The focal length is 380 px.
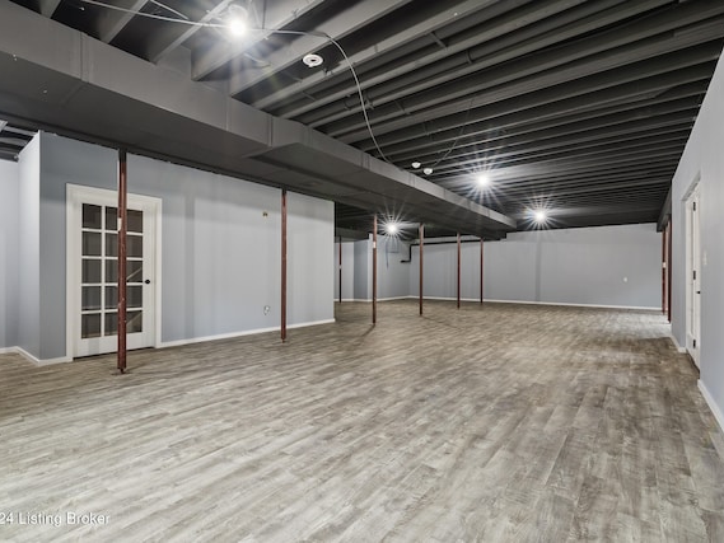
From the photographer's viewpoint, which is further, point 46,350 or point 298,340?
point 298,340

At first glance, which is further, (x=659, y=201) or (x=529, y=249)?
(x=529, y=249)

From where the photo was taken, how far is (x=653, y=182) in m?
6.84

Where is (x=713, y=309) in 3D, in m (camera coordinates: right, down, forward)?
(2.85, 0.31, 2.96)

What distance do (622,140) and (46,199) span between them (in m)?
7.09

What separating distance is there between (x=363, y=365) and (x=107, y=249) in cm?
363

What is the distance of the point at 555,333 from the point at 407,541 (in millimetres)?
6174

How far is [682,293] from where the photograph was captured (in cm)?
502

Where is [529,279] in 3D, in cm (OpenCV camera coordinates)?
(600, 28, 1322)

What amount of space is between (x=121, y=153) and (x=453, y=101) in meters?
3.61

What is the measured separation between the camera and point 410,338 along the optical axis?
6.21m

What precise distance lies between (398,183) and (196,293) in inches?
141

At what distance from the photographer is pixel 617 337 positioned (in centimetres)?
634

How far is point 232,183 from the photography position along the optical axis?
19.9 ft

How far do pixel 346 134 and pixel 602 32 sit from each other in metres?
2.88

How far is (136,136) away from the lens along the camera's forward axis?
12.9 ft

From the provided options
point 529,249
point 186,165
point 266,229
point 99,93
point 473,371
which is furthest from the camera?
point 529,249

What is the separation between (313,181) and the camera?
595 cm

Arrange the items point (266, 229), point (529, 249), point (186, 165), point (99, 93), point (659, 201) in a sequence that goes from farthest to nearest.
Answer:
point (529, 249) → point (659, 201) → point (266, 229) → point (186, 165) → point (99, 93)

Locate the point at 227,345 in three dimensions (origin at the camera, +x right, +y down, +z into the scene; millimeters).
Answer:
(-1938, 1067, 5501)

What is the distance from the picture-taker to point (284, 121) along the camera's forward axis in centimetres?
434

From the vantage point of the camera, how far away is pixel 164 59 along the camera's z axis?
3347 mm

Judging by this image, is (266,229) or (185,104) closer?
(185,104)
